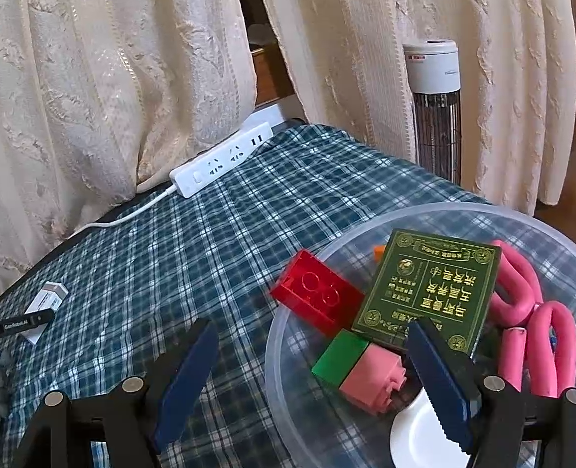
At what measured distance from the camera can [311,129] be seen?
489 millimetres

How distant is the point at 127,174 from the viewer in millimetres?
460

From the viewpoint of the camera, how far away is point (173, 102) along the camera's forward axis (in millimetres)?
480

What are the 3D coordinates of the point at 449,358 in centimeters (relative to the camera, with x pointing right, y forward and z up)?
(4.8, 7.9, -3.8)

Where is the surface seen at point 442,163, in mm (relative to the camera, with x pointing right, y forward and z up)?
(339, 606, 158)

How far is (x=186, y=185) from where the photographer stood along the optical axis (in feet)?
1.473

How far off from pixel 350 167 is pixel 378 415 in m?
0.292

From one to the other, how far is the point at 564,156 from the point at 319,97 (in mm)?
1142

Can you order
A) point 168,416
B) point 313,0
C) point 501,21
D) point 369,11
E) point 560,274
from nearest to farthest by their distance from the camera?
1. point 168,416
2. point 560,274
3. point 369,11
4. point 313,0
5. point 501,21

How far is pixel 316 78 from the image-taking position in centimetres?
53.8

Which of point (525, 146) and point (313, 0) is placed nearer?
point (313, 0)

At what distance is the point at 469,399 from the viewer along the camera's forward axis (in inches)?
2.37

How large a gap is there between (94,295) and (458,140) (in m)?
0.724

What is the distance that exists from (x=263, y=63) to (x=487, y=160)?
2.176 ft

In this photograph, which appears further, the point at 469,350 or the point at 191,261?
the point at 191,261

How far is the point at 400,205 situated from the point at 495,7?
80.2 centimetres

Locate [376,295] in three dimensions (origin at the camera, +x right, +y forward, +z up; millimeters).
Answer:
(47, 155, -33)

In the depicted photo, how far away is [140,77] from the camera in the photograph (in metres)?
0.422

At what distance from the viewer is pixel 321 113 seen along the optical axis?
0.572 metres

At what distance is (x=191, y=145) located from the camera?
426 mm

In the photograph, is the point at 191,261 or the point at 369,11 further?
the point at 369,11

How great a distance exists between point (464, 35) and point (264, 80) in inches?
20.15

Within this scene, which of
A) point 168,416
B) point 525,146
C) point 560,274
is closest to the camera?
point 168,416
